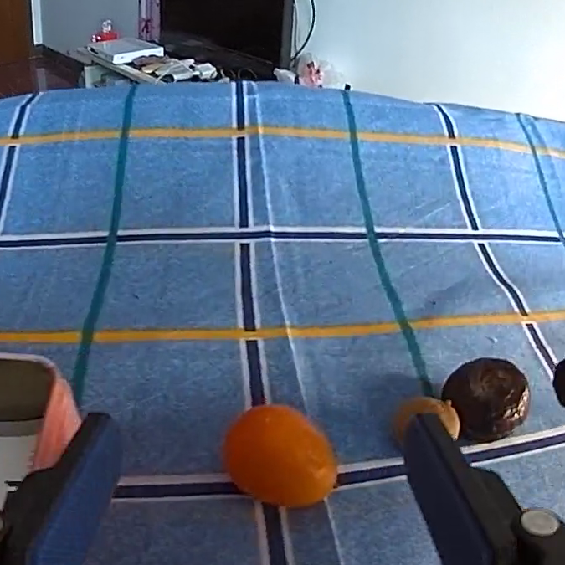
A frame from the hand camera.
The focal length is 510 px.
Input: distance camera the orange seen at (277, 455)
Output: About 16.2cm.
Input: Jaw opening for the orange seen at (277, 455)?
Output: About 3.8cm, judging by the image.
